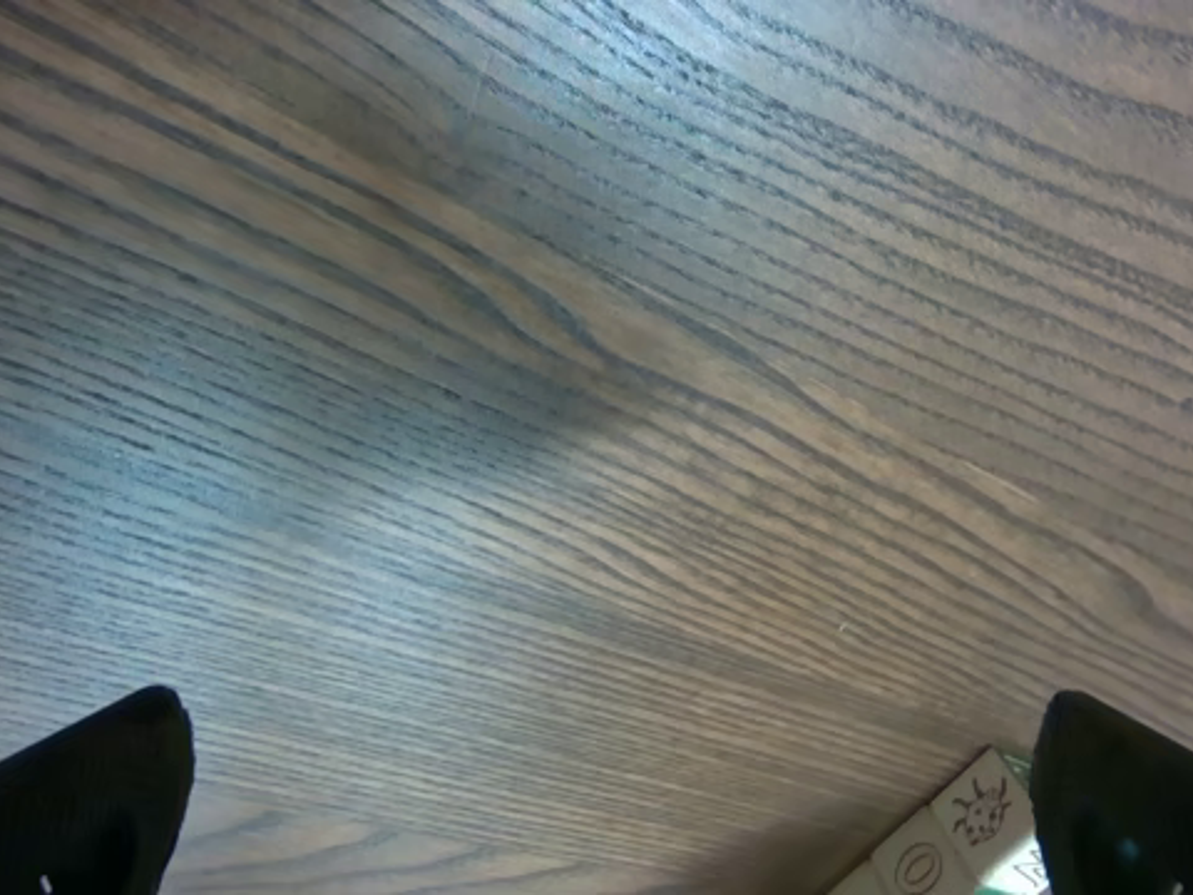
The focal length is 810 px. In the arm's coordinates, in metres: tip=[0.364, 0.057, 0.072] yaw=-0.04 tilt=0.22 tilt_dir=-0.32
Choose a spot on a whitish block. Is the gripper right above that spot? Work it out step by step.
Whitish block: at (980, 809)
Going straight down, the gripper lands at: (513, 420)
Offset right in the image ≈ 0.140 m
Offset up in the image ≈ -0.148 m
Image right, in the arm's axes = (cos(yaw), sin(yaw)) = (cos(-0.04), sin(-0.04)) = (0.999, -0.040)
Image up, in the arm's axes = (-sin(yaw), cos(yaw)) = (0.040, 0.999)
Move = offset right × image right + offset up × image up = 0.140 × (0.999, -0.040) + (-0.148) × (0.040, 0.999) = (0.134, -0.153) m
Goal = tip + move = (0.364, 0.057) + (0.134, -0.153) = (0.498, -0.096) m
Length of the move = √(0.134² + (-0.153)²) = 0.203 m
Lined up (within 0.02 m)? 0.203 ≥ 0.02, so no
